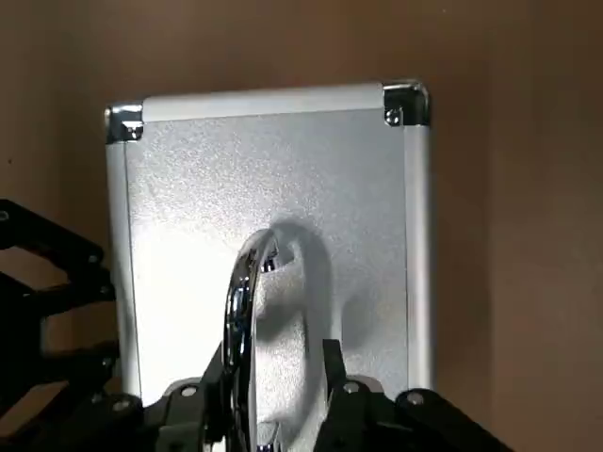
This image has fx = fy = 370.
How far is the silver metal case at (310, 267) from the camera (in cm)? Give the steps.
Actual size: about 15.5 cm
Edges: (114, 278), (429, 261)
Apparent size = sqrt((429 - 114)^2 + (278 - 261)^2) = 315 px
Distance = focal length * actual size / apparent size = 370 * 15.5 / 315 = 18.2 cm
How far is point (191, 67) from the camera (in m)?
0.326
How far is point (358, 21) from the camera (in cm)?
31.2
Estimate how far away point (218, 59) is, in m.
0.324
